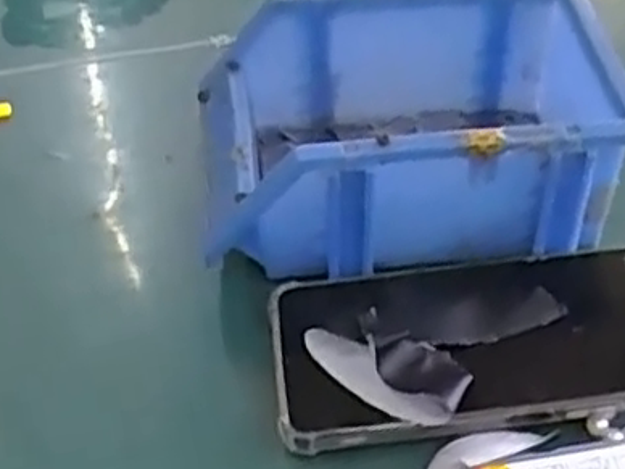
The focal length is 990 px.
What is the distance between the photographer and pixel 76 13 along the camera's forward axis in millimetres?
577

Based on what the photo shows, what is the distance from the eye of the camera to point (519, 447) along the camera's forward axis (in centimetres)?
36.0

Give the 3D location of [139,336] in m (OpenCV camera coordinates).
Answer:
(-0.072, 0.042, 0.413)

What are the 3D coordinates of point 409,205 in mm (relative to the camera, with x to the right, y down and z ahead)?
(39, -12, 398)

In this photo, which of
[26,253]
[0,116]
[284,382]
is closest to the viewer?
[284,382]

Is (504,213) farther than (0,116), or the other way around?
(0,116)

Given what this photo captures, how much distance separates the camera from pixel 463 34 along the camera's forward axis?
0.475 meters

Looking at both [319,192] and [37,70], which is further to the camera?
[37,70]

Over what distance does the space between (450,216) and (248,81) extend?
0.129 meters

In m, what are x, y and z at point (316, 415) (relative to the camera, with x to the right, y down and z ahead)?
(0.002, 0.067, 0.363)

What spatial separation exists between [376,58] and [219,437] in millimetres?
204

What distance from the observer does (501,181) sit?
39.6cm

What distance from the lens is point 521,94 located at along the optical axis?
0.499 m

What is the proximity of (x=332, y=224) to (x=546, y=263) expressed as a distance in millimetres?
93

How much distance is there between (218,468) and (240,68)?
190 millimetres

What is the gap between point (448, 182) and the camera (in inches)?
15.40

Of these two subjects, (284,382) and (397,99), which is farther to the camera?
(397,99)

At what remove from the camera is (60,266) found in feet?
1.471

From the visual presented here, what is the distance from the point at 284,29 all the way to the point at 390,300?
0.485 feet

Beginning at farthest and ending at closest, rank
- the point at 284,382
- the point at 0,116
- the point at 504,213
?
the point at 0,116 > the point at 504,213 > the point at 284,382

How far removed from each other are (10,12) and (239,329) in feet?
1.010

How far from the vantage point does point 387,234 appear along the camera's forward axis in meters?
0.410

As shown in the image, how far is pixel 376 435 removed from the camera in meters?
0.356
